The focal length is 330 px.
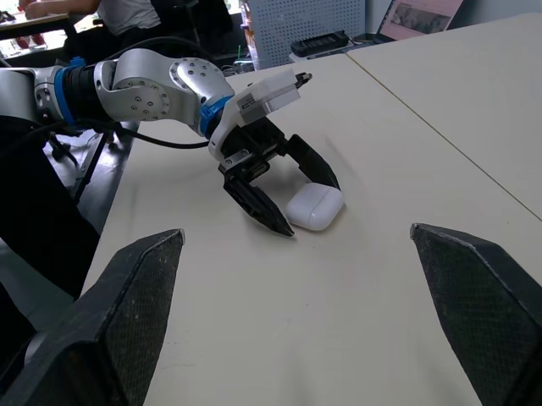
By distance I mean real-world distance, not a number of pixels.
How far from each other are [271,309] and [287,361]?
0.144 ft

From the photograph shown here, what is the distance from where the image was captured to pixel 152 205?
39.3 cm

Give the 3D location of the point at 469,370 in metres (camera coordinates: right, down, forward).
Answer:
(0.046, 0.038, 0.076)

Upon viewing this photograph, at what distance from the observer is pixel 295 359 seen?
22.1 centimetres

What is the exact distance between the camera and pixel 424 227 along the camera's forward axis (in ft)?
0.324

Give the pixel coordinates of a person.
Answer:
(128, 13)

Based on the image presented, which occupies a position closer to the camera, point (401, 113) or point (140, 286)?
point (140, 286)

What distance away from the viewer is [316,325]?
23.7cm

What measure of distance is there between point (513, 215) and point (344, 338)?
0.194 m

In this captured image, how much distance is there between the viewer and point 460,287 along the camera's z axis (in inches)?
3.10

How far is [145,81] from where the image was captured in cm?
31.5

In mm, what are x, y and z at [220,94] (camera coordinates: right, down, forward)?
(-52, -112, 331)

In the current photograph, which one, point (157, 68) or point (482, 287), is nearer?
point (482, 287)

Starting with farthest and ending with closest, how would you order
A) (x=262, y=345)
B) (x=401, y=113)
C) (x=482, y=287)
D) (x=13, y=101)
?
(x=401, y=113) → (x=13, y=101) → (x=262, y=345) → (x=482, y=287)

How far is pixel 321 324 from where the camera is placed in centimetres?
23.7

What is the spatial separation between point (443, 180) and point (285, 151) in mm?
167

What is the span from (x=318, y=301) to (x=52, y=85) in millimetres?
332

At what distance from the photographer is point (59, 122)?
0.341 metres
